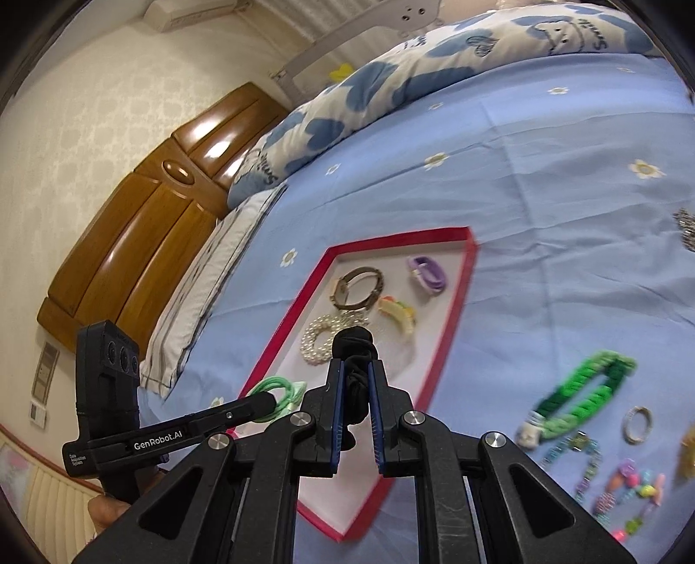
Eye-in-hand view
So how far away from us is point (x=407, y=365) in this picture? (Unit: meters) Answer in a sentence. From where the picture was taken, point (x=407, y=365) is about 0.217 meters away.
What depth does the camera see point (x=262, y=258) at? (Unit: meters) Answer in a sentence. The estimated depth of point (x=262, y=258) from the camera is 0.590 meters.
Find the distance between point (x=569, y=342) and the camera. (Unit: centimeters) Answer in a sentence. From the viewpoint of this photo, point (x=569, y=342) is 14.1 centimeters away.
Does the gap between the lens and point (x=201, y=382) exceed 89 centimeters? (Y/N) N
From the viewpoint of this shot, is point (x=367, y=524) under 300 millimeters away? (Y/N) Y
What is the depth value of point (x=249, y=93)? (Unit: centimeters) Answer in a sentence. Seen from the camera, point (x=249, y=93) lies at a depth of 121.2 centimeters.
